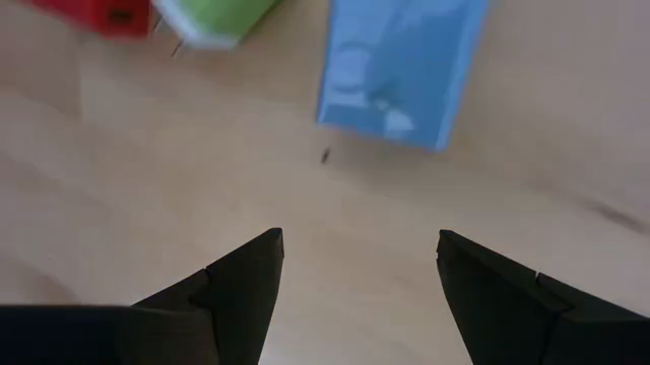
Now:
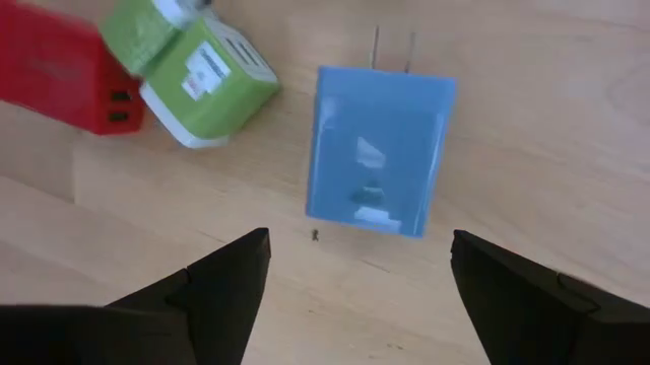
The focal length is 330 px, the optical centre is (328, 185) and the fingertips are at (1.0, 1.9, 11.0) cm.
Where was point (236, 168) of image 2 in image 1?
[246, 77]
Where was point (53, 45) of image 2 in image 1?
out of view
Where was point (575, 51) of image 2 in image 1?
out of view
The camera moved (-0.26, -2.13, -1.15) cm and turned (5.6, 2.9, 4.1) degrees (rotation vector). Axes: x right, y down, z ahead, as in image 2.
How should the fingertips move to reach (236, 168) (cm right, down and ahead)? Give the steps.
In image 1: (246, 77)
Lens distortion: small
With the camera's turn undone = (246, 77) rotated by (-5.6, -2.9, -4.1) degrees = (224, 117)
Parallax in y = 117 - 168 = -51 px
Pixels from centre = 117 - 185 = -68 px
Depth = (focal length * move down - pixels from centre * move ahead) / parallax = (330 * (-2.13) - (-68) * (-1.15)) / (-51) = (-702.9 - 78.2) / (-51) = -781.1 / (-51) = 15.3 cm
Right of the camera = (x - centre x) * depth / focal length = (236 - 328) * 15.3 / 330 = -4.3 cm
Down from the camera = (y - centre y) * depth / focal length = (168 - 185) * 15.3 / 330 = -0.8 cm
Offset = (right, down, depth) - fingertips = (-4.3, -0.8, 15.3) - (1.0, 1.9, 11.0) = (-5.3, -2.7, 4.3) cm
Between the fingers? no
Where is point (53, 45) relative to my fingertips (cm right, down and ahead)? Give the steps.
In image 1: out of view, so can't triangulate
Depth ~ 13.4 cm
Right of the camera ~ -11.3 cm
Down from the camera ~ -5.8 cm
Offset = (right, down, depth) - fingertips = (-11.3, -5.8, 13.4) - (1.0, 1.9, 11.0) = (-12.3, -7.7, 2.4) cm
Between the fingers? no
